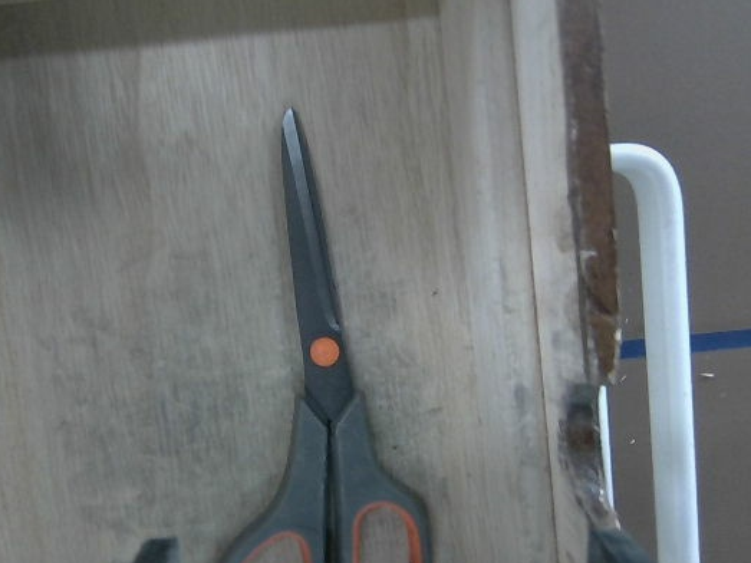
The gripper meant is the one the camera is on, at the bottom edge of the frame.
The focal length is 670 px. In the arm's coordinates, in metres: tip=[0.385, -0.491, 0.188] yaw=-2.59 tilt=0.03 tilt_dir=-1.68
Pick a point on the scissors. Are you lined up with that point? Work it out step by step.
Scissors: at (323, 438)
Where the gripper would land: (363, 461)
Error right in the image ≈ -0.014 m
Error up in the image ≈ 0.008 m
Image right, in the arm's axes = (cos(yaw), sin(yaw)) = (cos(-2.59), sin(-2.59)) = (-0.852, -0.524)
Image up, in the arm's axes = (-sin(yaw), cos(yaw)) = (0.524, -0.852)
Move = error right × image right + error up × image up = -0.014 × (-0.852, -0.524) + 0.008 × (0.524, -0.852) = (0.016, 0.001) m
New position = tip + move = (0.385, -0.491) + (0.016, 0.001) = (0.401, -0.490) m
Length of the move = √(0.016² + 0.001²) = 0.016 m
Lined up (within 0.02 m)? 0.016 < 0.02, so yes
